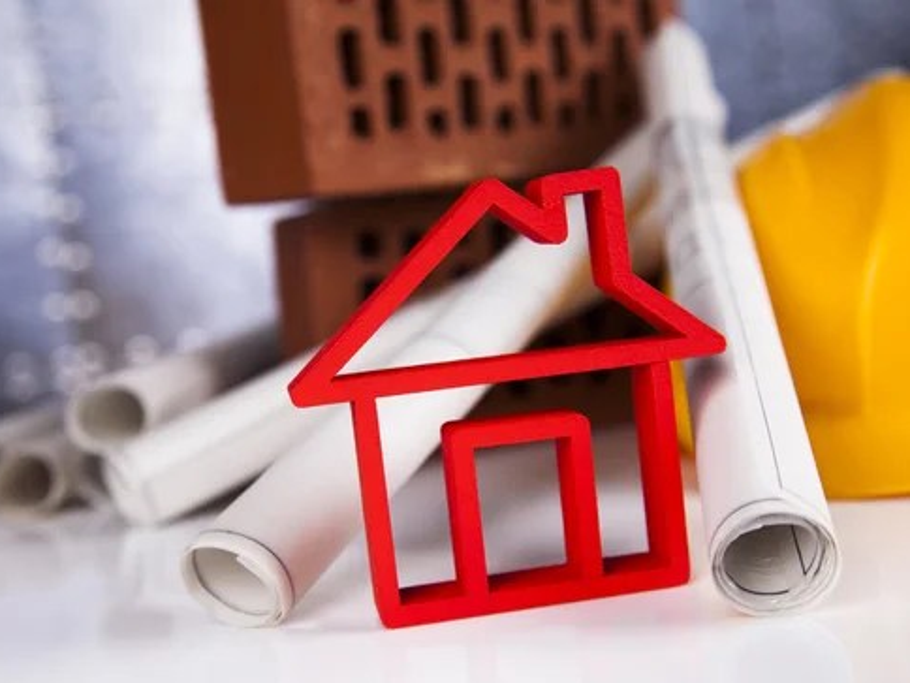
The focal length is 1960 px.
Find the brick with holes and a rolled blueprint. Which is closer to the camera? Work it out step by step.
Brick with holes: at (371, 254), depth ≈ 83.7 cm
Rolled blueprint: at (753, 360), depth ≈ 58.4 cm
Compare the depths: 58.4 < 83.7
Answer: rolled blueprint
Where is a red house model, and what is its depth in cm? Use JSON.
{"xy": [523, 428], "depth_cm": 55.0}
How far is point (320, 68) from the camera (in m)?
0.76
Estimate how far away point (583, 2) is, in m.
0.85
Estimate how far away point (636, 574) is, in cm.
55.7
